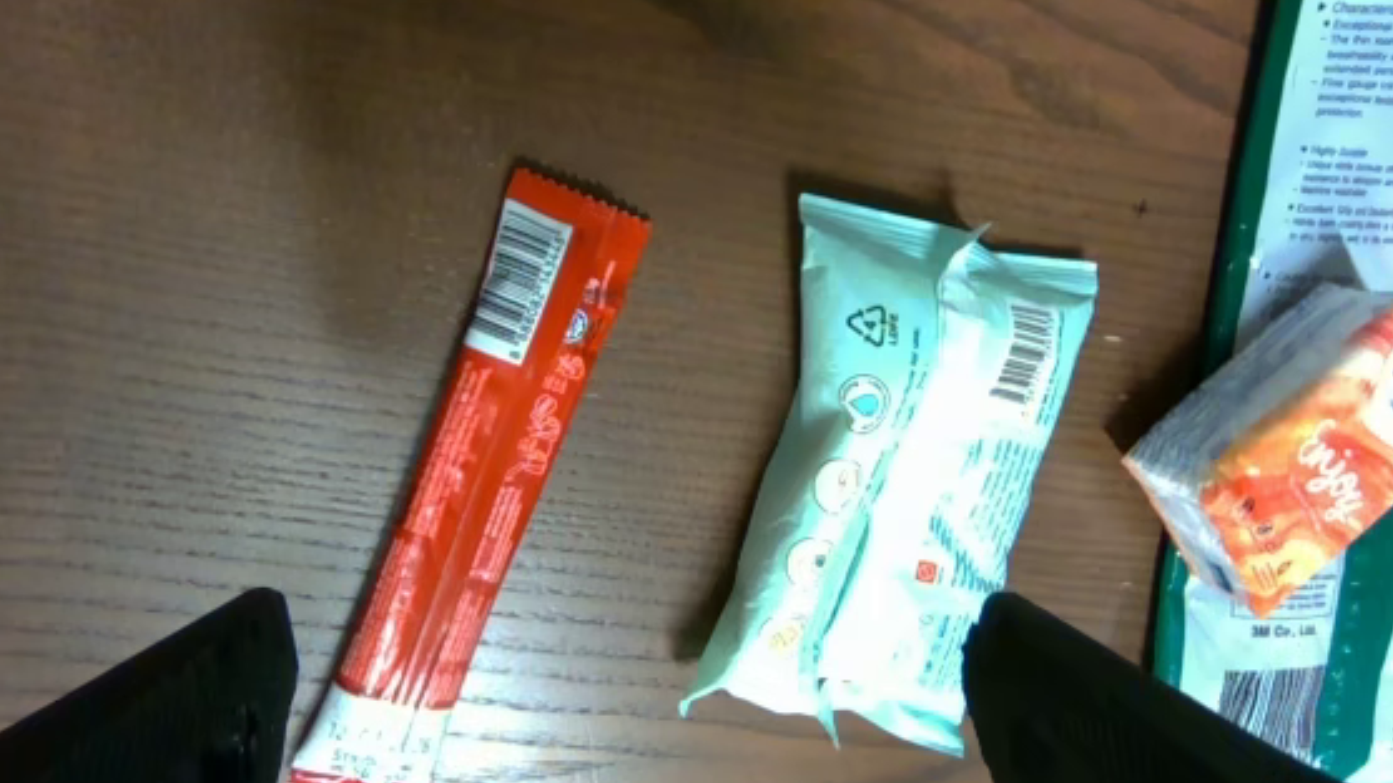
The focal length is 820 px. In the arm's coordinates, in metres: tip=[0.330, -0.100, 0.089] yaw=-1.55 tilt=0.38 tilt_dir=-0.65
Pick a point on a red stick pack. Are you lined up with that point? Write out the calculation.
Red stick pack: at (571, 239)
Going straight down, the gripper lands at: (520, 435)
Gap right in the image ≈ 0.012 m
Gap up in the image ≈ 0.043 m
Image right, in the arm's axes = (cos(yaw), sin(yaw)) = (cos(-1.55), sin(-1.55)) = (0.021, -1.000)
Image up, in the arm's axes = (-sin(yaw), cos(yaw)) = (1.000, 0.021)
Move = gap right × image right + gap up × image up = 0.012 × (0.021, -1.000) + 0.043 × (1.000, 0.021) = (0.043, -0.011) m
New position = tip + move = (0.330, -0.100) + (0.043, -0.011) = (0.373, -0.111) m
Length of the move = √(0.043² + (-0.011)²) = 0.044 m
Lined up (within 0.02 m)? 0.044 ≥ 0.02, so no
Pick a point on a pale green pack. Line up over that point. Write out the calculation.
Pale green pack: at (944, 322)
Going straight down, the gripper lands at: (520, 435)
Gap right in the image ≈ 0.093 m
Gap up in the image ≈ 0.026 m
Image right, in the arm's axes = (cos(yaw), sin(yaw)) = (cos(-1.55), sin(-1.55)) = (0.021, -1.000)
Image up, in the arm's axes = (-sin(yaw), cos(yaw)) = (1.000, 0.021)
Move = gap right × image right + gap up × image up = 0.093 × (0.021, -1.000) + 0.026 × (1.000, 0.021) = (0.028, -0.092) m
New position = tip + move = (0.330, -0.100) + (0.028, -0.092) = (0.358, -0.192) m
Length of the move = √(0.028² + (-0.092)²) = 0.096 m
Lined up already (within 0.02 m)? 0.096 ≥ 0.02, so no
